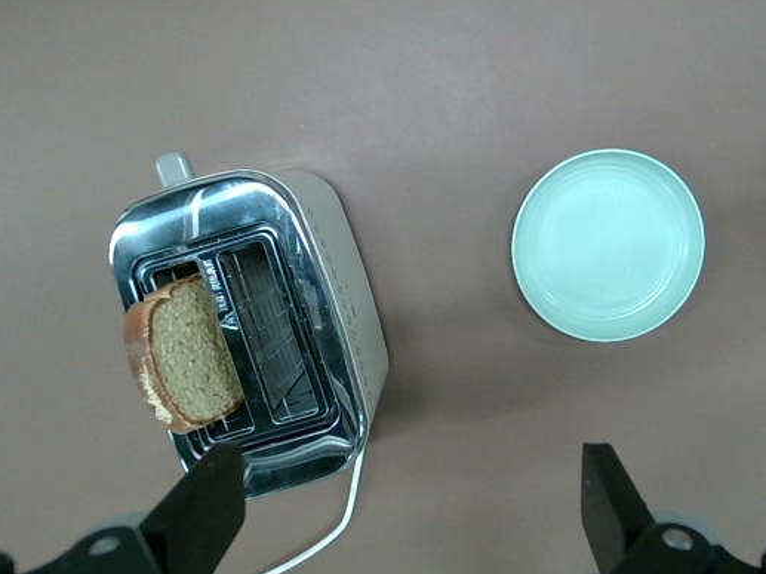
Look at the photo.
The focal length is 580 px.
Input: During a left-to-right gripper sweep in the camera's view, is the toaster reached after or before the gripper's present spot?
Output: Before
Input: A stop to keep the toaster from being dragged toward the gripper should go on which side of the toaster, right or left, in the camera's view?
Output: Right
